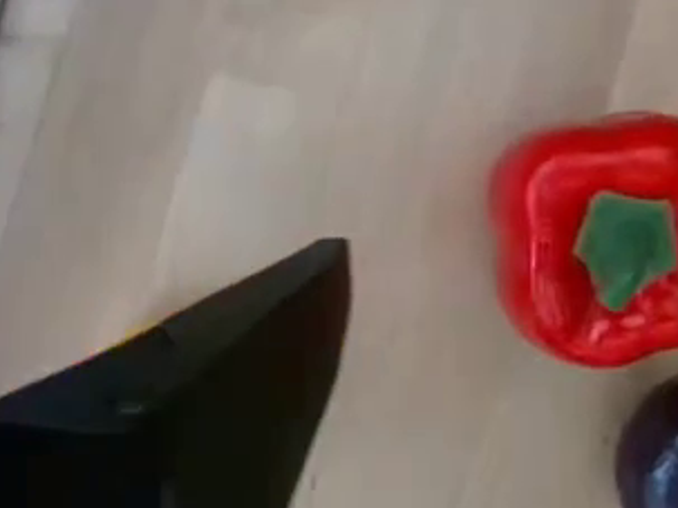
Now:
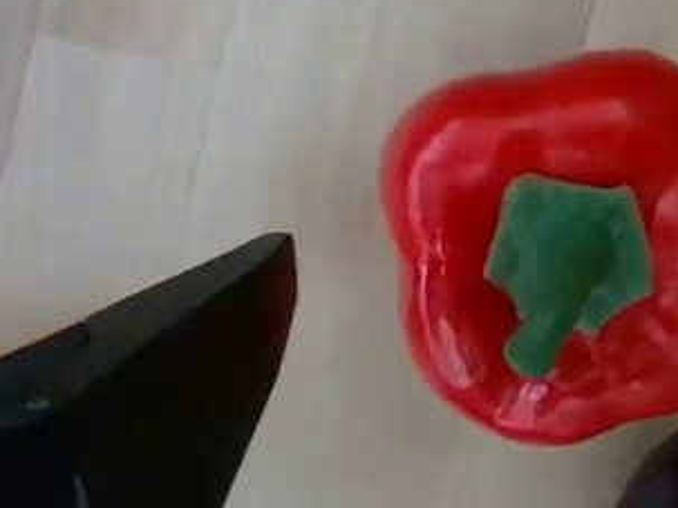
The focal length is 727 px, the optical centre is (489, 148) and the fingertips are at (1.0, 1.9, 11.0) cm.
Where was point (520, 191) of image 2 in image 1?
[599, 200]
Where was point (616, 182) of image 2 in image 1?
[660, 197]
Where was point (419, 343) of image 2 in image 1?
[517, 297]
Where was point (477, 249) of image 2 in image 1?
[569, 236]
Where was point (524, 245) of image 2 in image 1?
[600, 234]
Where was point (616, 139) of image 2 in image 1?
[661, 171]
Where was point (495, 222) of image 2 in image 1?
[582, 220]
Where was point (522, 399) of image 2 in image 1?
[591, 334]
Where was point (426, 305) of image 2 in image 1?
[534, 271]
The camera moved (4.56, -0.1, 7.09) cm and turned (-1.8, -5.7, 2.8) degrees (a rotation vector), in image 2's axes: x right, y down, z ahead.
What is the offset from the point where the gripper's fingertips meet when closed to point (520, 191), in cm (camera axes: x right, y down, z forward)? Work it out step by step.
In image 1: (599, 200)
Lens distortion: small
With the camera's turn undone = (599, 200) rotated by (1.8, 5.7, -2.8) degrees = (676, 171)
Disparity in x = 676 - 520 = 156 px
Pixels from centre = 676 - 489 = 187 px
Depth = (focal length * move right - pixels from centre * move ahead) / disparity = (727 * 4.56 - 187 * 7.09) / 156 = (3315.12 - 1325.83) / 156 = 1989.29 / 156 = 12.8 cm
Right of the camera = (x - centre x) * depth / focal length = (520 - 489) * 12.8 / 727 = 0.5 cm
Down from the camera = (y - centre y) * depth / focal length = (191 - 148) * 12.8 / 727 = 0.8 cm
Offset = (right, down, depth) - fingertips = (0.5, 0.8, 12.8) - (1.0, 1.9, 11.0) = (-0.5, -1.1, 1.8) cm
Would the fingertips close on that exact spot? no
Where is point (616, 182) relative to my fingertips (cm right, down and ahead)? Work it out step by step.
In image 1: (660, 197)
Lens distortion: small
With the camera's turn undone = (660, 197) rotated by (1.8, 5.7, -2.8) degrees = (740, 165)
Disparity in x = 740 - 616 = 124 px
Pixels from centre = 740 - 489 = 251 px
Depth = (focal length * move right - pixels from centre * move ahead) / disparity = (727 * 4.56 - 251 * 7.09) / 124 = (3315.12 - 1779.59) / 124 = 1535.53 / 124 = 12.4 cm
Right of the camera = (x - centre x) * depth / focal length = (616 - 489) * 12.4 / 727 = 2.2 cm
Down from the camera = (y - centre y) * depth / focal length = (182 - 148) * 12.4 / 727 = 0.6 cm
Offset = (right, down, depth) - fingertips = (2.2, 0.6, 12.4) - (1.0, 1.9, 11.0) = (1.2, -1.3, 1.4) cm
Would the fingertips close on that exact spot? no
